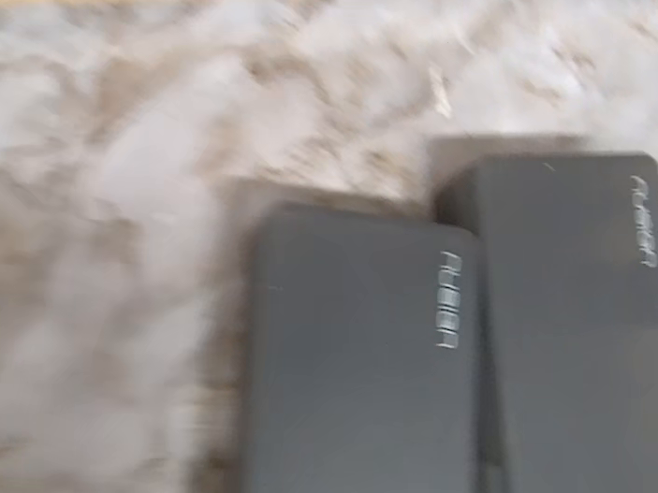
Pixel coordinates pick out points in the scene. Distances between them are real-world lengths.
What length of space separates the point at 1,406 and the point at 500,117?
0.641 ft

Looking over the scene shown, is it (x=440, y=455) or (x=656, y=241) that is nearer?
(x=440, y=455)

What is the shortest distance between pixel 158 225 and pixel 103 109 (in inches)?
1.54

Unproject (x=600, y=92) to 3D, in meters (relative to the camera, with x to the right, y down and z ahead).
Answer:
(0.095, -0.051, 0.273)

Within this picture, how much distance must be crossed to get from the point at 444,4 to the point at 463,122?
4.1 cm

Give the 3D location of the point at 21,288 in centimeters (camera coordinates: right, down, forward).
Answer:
(-9.2, 1.1, 17.5)

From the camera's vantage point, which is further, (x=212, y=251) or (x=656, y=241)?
(x=656, y=241)

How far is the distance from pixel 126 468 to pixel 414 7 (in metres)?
0.180

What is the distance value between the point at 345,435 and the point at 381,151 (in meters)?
0.097

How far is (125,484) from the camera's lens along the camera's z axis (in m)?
0.175

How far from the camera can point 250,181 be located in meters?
0.212

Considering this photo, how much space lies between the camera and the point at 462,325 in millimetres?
199

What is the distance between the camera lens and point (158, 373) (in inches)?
7.32

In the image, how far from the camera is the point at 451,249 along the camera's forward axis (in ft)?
0.666

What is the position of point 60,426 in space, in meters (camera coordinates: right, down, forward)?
(-0.079, 0.050, 0.171)

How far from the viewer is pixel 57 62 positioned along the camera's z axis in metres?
0.195

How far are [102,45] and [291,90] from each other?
2.53 inches

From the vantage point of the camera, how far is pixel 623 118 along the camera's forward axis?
0.901 ft

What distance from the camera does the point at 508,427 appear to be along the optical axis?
0.197 m

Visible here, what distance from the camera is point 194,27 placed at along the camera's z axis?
0.216m
